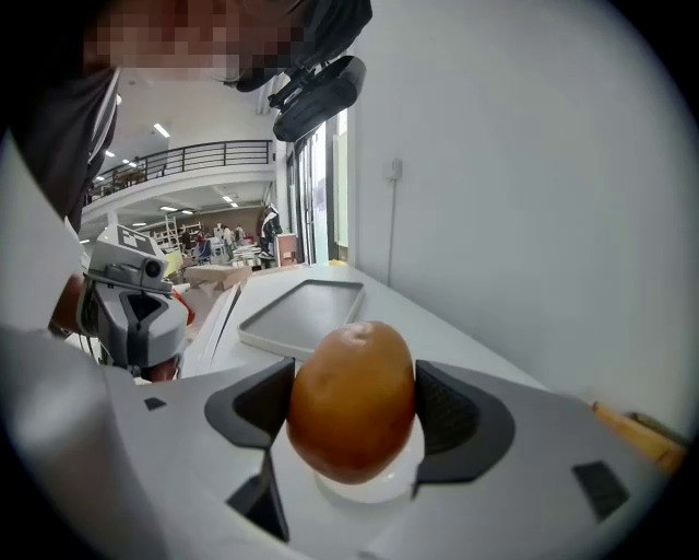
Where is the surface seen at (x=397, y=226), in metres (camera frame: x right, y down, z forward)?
(0.187, -0.210, 0.644)

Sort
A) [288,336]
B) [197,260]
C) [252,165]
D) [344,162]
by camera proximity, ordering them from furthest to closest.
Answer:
[252,165], [197,260], [344,162], [288,336]

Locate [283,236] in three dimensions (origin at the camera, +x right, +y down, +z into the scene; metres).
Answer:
(-1.219, -0.760, 2.840)

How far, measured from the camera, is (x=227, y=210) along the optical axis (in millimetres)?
4750

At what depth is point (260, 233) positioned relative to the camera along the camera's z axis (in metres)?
3.135

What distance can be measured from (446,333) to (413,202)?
1.475 ft

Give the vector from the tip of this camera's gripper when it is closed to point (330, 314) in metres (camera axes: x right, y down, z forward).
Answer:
(-0.053, 0.052, 0.372)

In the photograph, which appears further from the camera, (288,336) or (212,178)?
(212,178)

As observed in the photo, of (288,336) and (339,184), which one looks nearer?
(288,336)

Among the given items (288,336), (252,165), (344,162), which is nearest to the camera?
(288,336)

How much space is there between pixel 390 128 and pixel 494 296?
0.730 meters

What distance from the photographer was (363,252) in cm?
88.1

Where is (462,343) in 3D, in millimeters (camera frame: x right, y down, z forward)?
(288, 168, 366)

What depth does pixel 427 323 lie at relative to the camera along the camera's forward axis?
1.514 ft

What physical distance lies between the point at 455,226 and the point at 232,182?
4864mm

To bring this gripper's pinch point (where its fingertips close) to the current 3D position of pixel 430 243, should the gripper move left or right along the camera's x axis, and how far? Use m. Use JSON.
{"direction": "right", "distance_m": 0.277}

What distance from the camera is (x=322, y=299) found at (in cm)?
57.0

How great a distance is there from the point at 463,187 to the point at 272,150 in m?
4.976

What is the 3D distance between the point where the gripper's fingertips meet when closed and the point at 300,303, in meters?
0.456

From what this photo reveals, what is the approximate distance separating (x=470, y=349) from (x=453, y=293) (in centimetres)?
18.5

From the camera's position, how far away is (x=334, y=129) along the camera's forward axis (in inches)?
53.76

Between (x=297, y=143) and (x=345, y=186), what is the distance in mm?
1724

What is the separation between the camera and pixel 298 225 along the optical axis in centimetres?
288.9

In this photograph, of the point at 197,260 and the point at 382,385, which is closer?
the point at 382,385

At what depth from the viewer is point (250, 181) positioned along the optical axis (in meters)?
3.465

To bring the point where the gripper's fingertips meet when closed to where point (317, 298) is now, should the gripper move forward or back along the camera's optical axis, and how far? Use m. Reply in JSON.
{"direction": "forward", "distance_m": 0.472}

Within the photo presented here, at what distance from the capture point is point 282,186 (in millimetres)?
3208
